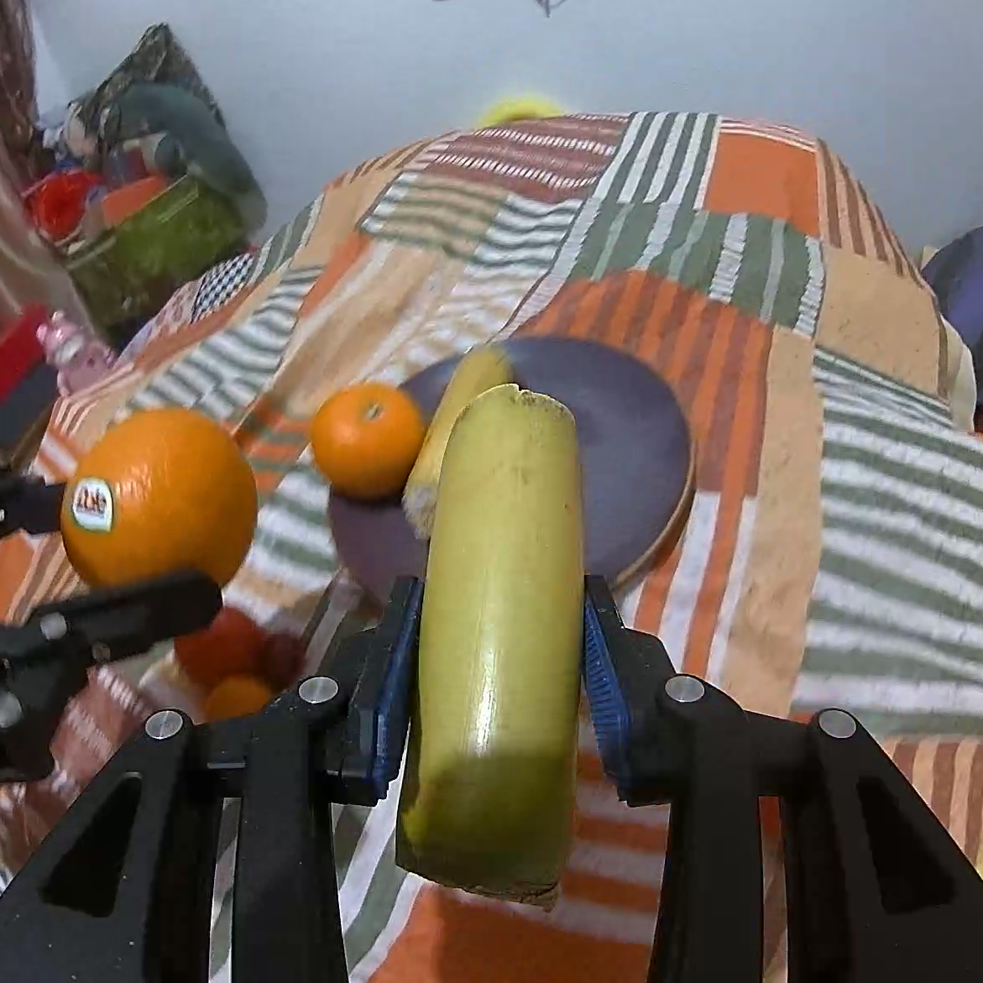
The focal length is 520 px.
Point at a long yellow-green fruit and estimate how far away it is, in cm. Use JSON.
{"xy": [488, 783], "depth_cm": 7.5}
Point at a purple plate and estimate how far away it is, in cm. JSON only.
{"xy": [633, 431], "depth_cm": 25.8}
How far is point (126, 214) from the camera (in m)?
1.03
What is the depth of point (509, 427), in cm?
11.5
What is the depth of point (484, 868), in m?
0.07
